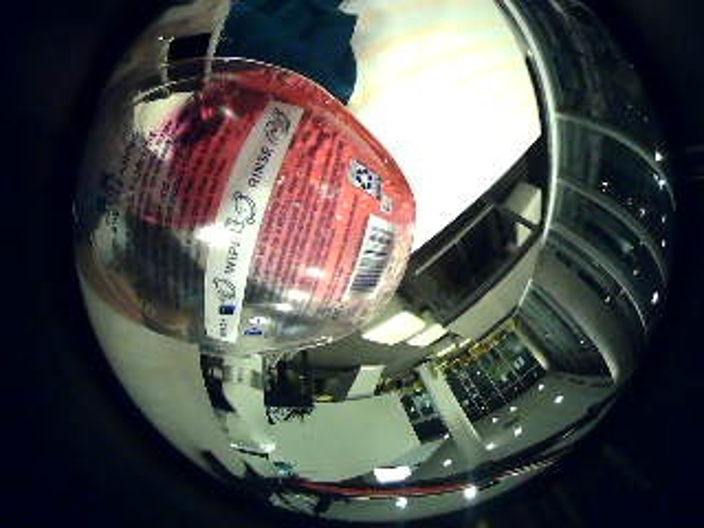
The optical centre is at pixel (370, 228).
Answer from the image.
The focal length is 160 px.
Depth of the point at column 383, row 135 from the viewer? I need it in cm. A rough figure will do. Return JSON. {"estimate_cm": 28}
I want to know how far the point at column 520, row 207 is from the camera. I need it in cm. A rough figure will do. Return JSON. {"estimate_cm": 137}
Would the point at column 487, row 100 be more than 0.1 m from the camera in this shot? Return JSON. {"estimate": true}
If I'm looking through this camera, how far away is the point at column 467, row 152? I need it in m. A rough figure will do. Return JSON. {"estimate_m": 0.35}
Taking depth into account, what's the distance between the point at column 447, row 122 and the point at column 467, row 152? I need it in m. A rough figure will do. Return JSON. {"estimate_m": 0.09}
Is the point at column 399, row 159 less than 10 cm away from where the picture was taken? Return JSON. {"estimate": false}
